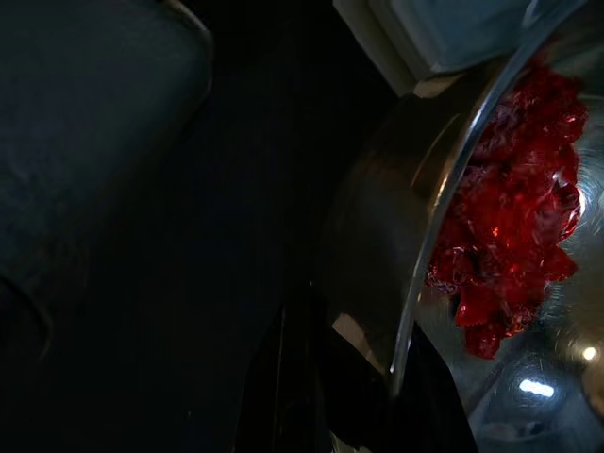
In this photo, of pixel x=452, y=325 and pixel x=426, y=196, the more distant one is pixel x=452, y=325.
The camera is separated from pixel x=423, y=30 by 0.283 meters.
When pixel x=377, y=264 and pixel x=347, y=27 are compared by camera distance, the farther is pixel x=347, y=27.
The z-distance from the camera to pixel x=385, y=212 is 0.070 meters.
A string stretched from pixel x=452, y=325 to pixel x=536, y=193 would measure 0.056 meters.
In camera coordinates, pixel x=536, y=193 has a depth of 0.126 meters.
